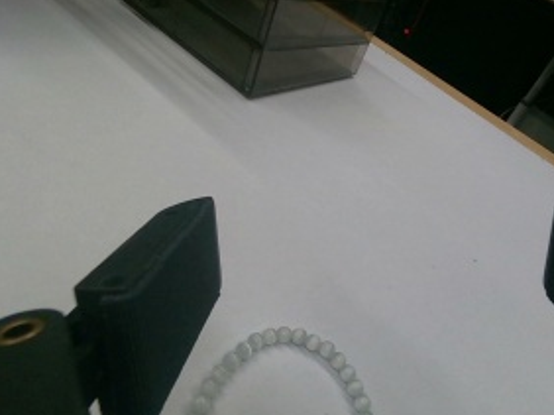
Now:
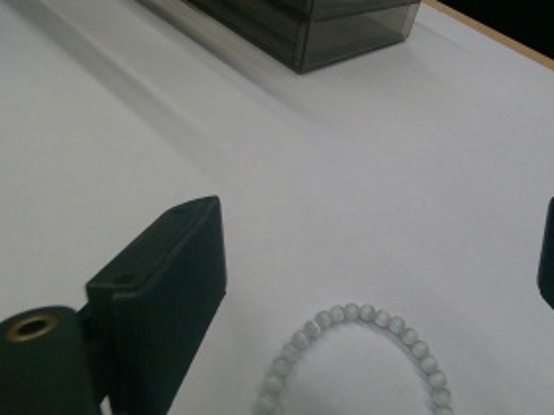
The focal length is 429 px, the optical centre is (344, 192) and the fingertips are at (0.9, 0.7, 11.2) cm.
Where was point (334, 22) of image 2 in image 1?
[287, 53]
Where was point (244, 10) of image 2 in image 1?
[198, 31]
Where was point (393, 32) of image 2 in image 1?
[342, 68]
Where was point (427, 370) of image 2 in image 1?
[353, 394]
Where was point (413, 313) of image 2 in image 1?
[345, 336]
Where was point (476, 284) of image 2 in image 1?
[405, 311]
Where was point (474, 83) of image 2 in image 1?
[413, 123]
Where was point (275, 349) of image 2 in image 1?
[205, 370]
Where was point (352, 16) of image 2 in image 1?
[305, 49]
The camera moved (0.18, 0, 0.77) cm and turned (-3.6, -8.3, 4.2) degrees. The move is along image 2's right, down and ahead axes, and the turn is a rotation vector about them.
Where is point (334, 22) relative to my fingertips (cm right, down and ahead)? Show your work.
In image 1: (287, 53)
Lens distortion: small
With the camera's turn undone = (287, 53) rotated by (3.6, 8.3, -4.2) degrees = (338, 27)
Parallax in y = 27 - 22 = 5 px, too small to triangulate
Depth ≈ 27.6 cm
Right of the camera = (x - centre x) * depth / focal length = (334 - 344) * 27.6 / 429 = -0.6 cm
Down from the camera = (y - centre y) * depth / focal length = (22 - 192) * 27.6 / 429 = -10.9 cm
From the fingertips = (right, down, depth) - fingertips = (-0.6, -10.9, 27.6) - (0.9, 0.7, 11.2) = (-1.5, -11.6, 16.4) cm
Is that point where the fingertips would close? no
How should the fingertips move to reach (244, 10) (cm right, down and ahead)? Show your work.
In image 1: (198, 31)
Lens distortion: small
With the camera's turn undone = (198, 31) rotated by (3.6, 8.3, -4.2) degrees = (250, 15)
Parallax in x = 250 - 244 = 6 px, too small to triangulate
Depth ≈ 28.8 cm
Right of the camera = (x - centre x) * depth / focal length = (244 - 344) * 28.8 / 429 = -6.7 cm
Down from the camera = (y - centre y) * depth / focal length = (10 - 192) * 28.8 / 429 = -12.2 cm
From the fingertips = (right, down, depth) - fingertips = (-6.7, -12.2, 28.8) - (0.9, 0.7, 11.2) = (-7.6, -12.9, 17.6) cm
Is that point where the fingertips would close? no
